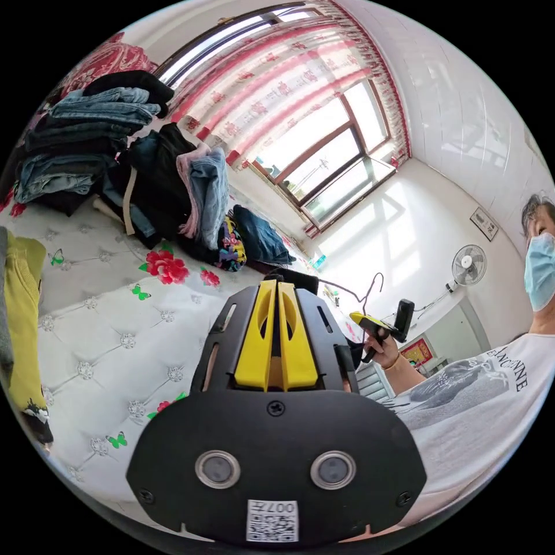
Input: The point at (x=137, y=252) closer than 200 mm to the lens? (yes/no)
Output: No
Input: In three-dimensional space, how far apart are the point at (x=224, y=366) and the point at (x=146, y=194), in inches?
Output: They're about 20.1 in apart.
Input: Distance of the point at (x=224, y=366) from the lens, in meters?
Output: Around 0.063 m.
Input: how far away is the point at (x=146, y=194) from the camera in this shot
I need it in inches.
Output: I'd say 13.0 in.
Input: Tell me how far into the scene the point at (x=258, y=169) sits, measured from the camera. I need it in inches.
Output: Somewhere near 70.3 in.
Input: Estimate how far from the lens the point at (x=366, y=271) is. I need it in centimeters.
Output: The point at (x=366, y=271) sits about 201.2 cm away.
